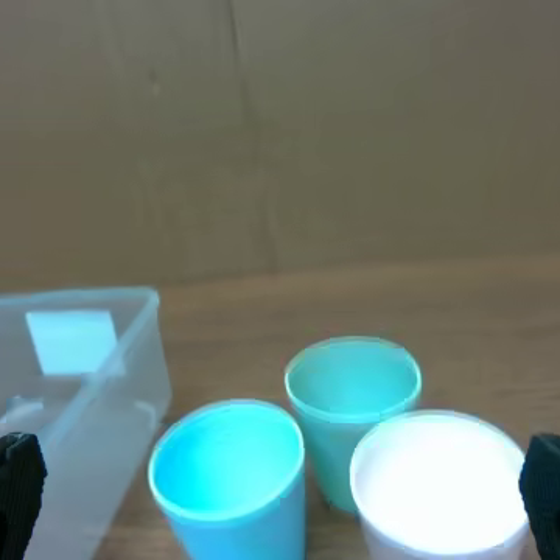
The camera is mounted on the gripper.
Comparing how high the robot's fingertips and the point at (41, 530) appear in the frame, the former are higher.
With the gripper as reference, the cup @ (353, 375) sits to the right.
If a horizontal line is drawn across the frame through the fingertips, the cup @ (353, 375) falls above it.
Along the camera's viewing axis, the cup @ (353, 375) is 33.0 centimeters out.
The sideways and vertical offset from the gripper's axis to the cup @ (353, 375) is 5.0 centimeters to the right and 12.4 centimeters down.
